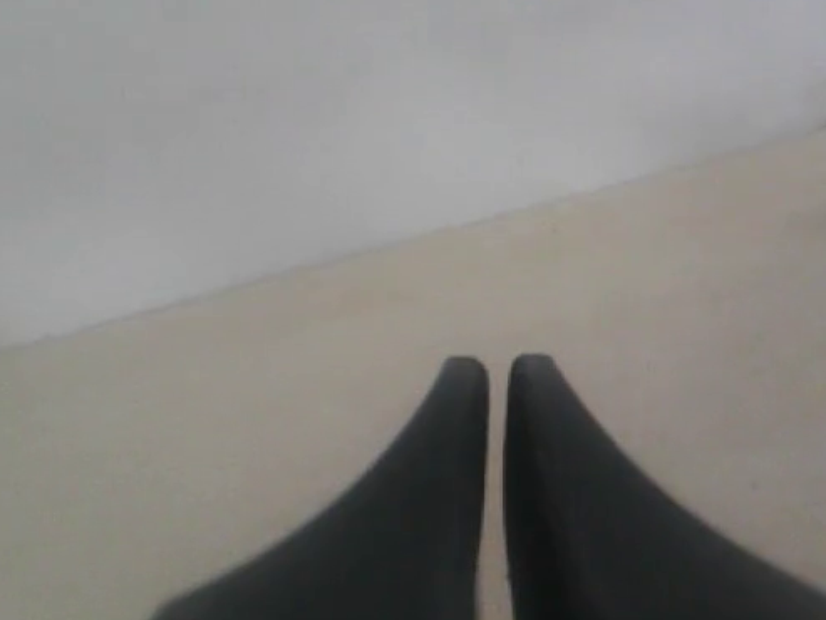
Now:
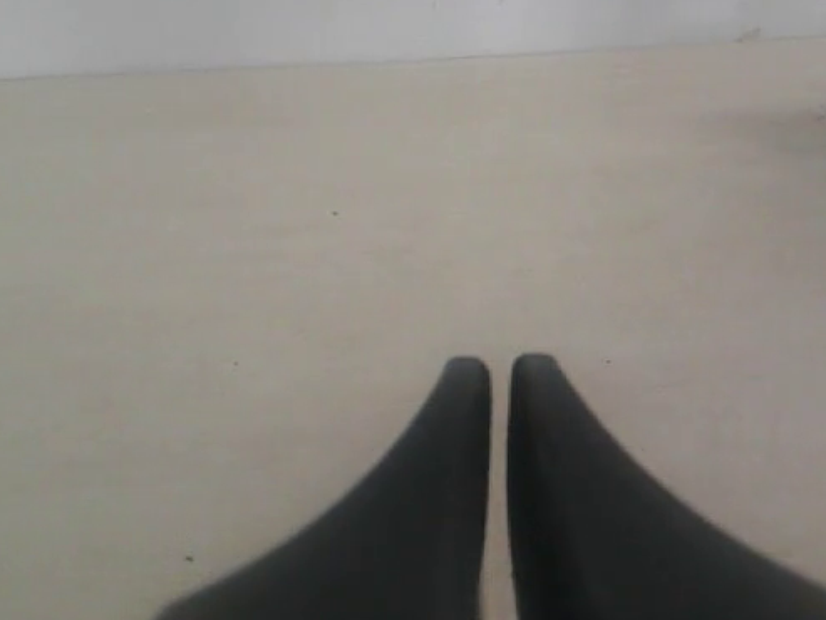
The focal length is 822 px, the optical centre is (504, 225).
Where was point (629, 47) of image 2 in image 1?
[712, 158]
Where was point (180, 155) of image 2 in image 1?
[323, 348]
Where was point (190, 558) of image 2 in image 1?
out of view
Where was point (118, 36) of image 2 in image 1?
[256, 247]
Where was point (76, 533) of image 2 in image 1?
out of view
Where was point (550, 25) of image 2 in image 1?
[632, 155]
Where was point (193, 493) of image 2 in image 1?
out of view
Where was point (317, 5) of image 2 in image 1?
[419, 184]
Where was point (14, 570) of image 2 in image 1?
out of view
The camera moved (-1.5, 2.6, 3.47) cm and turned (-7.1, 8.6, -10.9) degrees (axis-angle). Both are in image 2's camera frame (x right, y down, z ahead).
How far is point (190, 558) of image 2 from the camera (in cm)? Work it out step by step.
In image 1: out of view, so can't triangulate
Estimated depth ≈ 28.3 cm
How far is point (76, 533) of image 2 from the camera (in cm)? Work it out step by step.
In image 1: out of view, so can't triangulate
Estimated depth ≈ 29.1 cm
